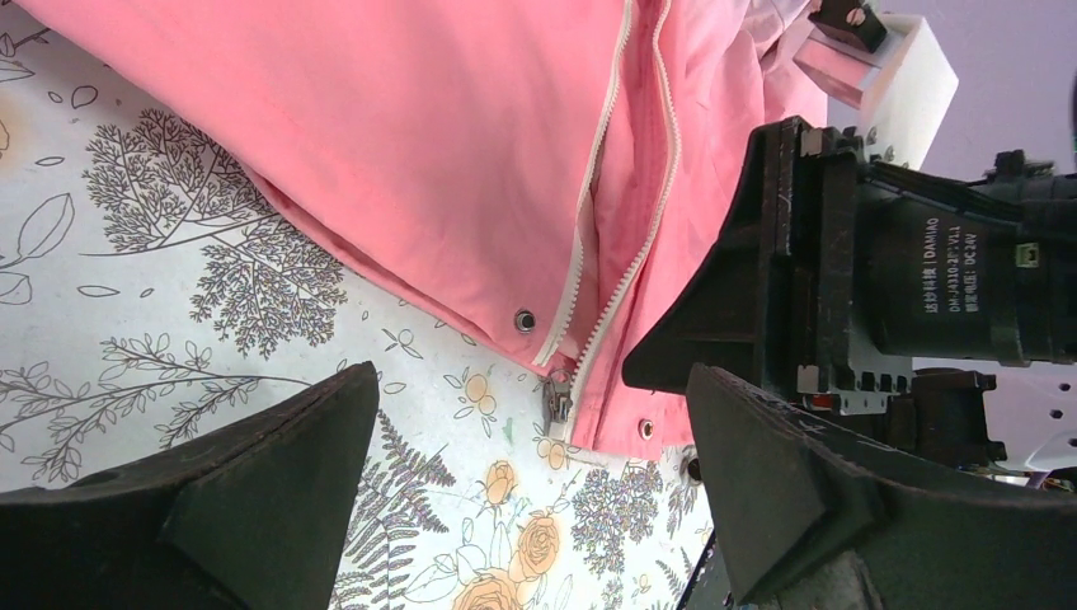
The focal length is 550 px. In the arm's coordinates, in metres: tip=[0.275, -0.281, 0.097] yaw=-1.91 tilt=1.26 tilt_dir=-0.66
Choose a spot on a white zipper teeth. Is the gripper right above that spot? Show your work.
White zipper teeth: at (563, 318)
Going straight down, the gripper lands at: (375, 399)
Error right in the picture ≈ 0.081 m
Error up in the picture ≈ 0.042 m
Picture right, in the arm's axes = (cos(yaw), sin(yaw)) = (cos(-1.91), sin(-1.91)) = (-0.333, -0.943)
Picture up, in the arm's axes = (-sin(yaw), cos(yaw)) = (0.943, -0.333)
Move = error right × picture right + error up × picture up = 0.081 × (-0.333, -0.943) + 0.042 × (0.943, -0.333) = (0.013, -0.090) m
Target = tip + move = (0.275, -0.281) + (0.013, -0.090) = (0.288, -0.371) m
Distance to move = √(0.013² + (-0.090)²) = 0.091 m
Lined up (within 0.02 m)? 0.091 ≥ 0.02, so no
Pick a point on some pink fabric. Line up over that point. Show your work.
Pink fabric: at (405, 113)
Going straight down, the gripper lands at: (375, 399)
Error right in the picture ≈ -0.011 m (measured in the arm's xy plane; from this camera angle, the point appears right of the landing spot)
Error up in the picture ≈ 0.106 m
Picture right, in the arm's axes = (cos(yaw), sin(yaw)) = (cos(-1.91), sin(-1.91)) = (-0.333, -0.943)
Picture up, in the arm's axes = (-sin(yaw), cos(yaw)) = (0.943, -0.333)
Move = error right × picture right + error up × picture up = -0.011 × (-0.333, -0.943) + 0.106 × (0.943, -0.333) = (0.104, -0.025) m
Target = tip + move = (0.275, -0.281) + (0.104, -0.025) = (0.379, -0.306) m
Distance to move = √(0.104² + (-0.025)²) = 0.107 m
Lined up to begin with (within 0.02 m)? 0.107 ≥ 0.02, so no
